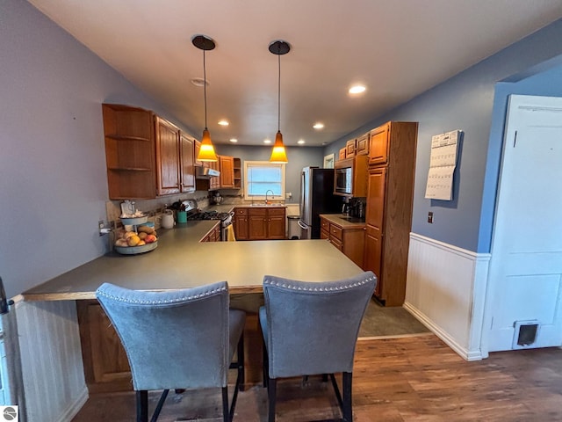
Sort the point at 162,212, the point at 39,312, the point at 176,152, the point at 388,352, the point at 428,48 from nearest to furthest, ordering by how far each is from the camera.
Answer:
the point at 39,312 < the point at 428,48 < the point at 388,352 < the point at 176,152 < the point at 162,212

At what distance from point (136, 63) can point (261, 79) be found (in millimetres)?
1042

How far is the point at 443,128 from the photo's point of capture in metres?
2.24

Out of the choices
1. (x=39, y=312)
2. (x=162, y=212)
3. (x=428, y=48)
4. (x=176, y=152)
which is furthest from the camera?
(x=162, y=212)

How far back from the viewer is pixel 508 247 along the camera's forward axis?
6.34 feet

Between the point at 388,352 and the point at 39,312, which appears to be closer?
the point at 39,312

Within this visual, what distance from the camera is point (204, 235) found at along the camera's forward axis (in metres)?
2.66

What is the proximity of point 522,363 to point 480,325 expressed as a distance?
42cm

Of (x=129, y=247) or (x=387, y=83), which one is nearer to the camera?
(x=129, y=247)

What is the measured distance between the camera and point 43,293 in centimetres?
120

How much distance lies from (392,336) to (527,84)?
240cm

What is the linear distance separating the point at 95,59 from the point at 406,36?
7.33ft

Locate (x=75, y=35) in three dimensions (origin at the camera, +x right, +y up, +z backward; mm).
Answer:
(-1355, 1153, -1533)

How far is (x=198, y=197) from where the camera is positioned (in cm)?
489

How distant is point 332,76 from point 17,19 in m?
2.06

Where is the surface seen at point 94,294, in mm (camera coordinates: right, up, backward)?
(-994, -442, -1241)

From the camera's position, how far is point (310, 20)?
1389 mm

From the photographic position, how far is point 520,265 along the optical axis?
197 centimetres

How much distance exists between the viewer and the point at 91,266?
159 centimetres

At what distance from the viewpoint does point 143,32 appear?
151 centimetres

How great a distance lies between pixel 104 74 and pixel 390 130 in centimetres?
274

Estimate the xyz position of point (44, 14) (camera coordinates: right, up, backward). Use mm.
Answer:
(-1345, 1116, -1324)
